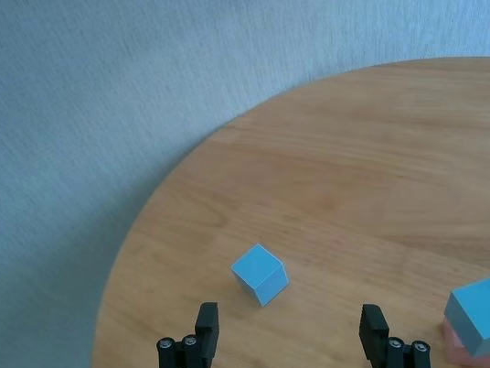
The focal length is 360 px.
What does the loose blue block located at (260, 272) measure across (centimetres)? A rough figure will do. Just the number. 4
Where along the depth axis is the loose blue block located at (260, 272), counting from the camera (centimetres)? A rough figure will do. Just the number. 27
